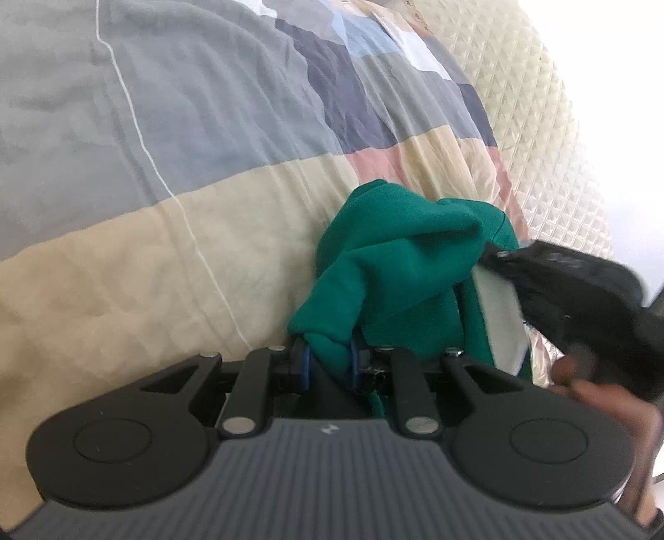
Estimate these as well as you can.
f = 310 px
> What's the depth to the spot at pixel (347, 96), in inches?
12.8in
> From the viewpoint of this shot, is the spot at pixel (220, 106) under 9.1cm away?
No
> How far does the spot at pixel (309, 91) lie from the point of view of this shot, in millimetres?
245mm
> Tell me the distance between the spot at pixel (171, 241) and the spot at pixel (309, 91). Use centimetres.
20.1cm
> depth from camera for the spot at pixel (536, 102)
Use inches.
28.6in
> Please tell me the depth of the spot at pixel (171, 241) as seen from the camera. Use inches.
4.4in
